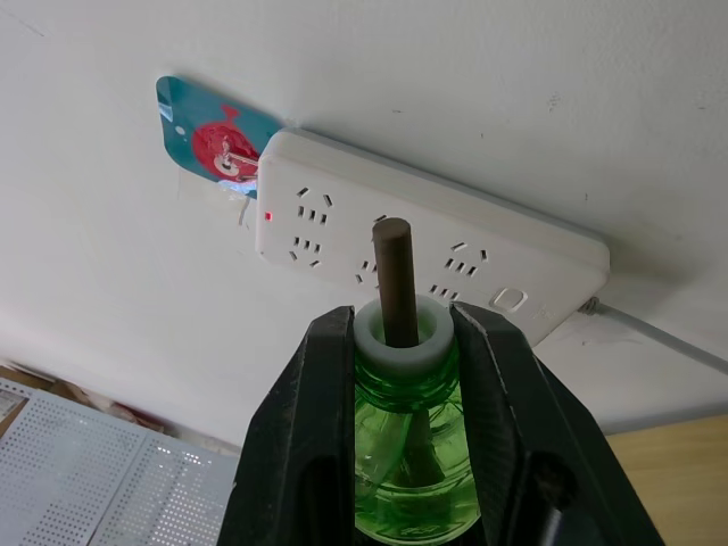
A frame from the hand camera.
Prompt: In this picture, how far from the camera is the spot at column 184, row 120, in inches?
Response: 9.4 inches

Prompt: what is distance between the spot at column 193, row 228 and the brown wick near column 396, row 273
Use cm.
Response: 28.0 centimetres

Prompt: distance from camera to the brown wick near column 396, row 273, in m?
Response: 0.082 metres

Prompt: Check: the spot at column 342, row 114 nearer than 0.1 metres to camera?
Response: No

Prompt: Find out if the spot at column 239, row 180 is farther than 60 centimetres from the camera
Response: No

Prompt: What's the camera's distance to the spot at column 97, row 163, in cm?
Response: 30.0 centimetres

